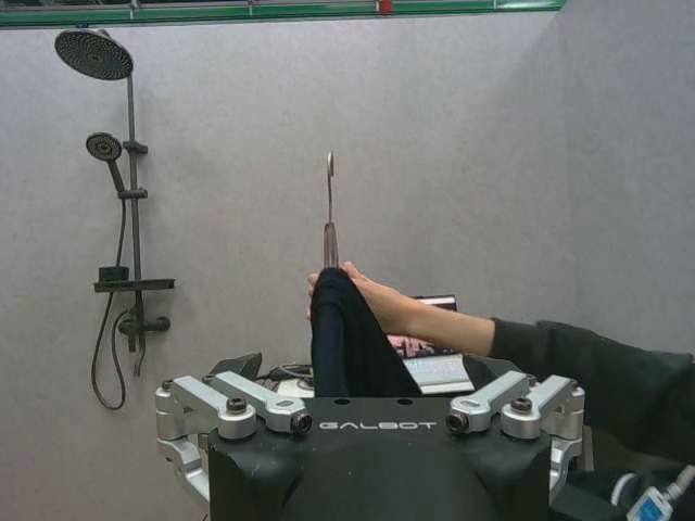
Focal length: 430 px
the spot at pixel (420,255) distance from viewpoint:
1776 millimeters
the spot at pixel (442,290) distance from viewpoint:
1776 millimeters
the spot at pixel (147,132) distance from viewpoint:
1740 millimeters
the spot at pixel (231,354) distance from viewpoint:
1733 millimeters
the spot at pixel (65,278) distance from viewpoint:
1710 millimeters
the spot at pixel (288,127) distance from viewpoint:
1764 millimeters
